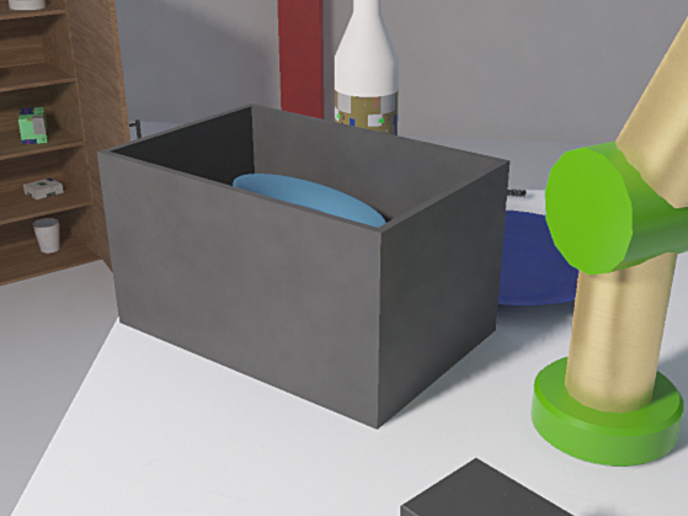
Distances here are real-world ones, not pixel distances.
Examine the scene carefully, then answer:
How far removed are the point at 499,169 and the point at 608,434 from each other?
0.809 ft

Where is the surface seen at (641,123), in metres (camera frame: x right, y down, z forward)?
(0.191, -0.086, 0.579)

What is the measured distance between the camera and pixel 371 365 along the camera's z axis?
0.696 m

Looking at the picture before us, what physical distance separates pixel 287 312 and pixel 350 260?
89 millimetres

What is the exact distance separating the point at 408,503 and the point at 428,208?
0.266 meters

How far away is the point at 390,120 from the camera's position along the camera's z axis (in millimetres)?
1082

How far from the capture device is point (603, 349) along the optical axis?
0.658 metres

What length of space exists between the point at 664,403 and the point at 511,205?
508mm

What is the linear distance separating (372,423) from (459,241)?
166 mm

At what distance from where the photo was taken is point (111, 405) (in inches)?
29.56

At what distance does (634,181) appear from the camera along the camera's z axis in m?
0.585

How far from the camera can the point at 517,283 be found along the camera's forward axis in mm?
945

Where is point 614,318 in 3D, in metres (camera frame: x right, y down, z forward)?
(0.195, 0.043, 0.644)

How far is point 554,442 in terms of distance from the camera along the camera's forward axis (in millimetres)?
686

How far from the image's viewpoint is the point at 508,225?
3.499ft

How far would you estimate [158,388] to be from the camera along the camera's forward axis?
2.539 ft

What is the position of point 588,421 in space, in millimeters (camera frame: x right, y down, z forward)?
(183, 122, 665)
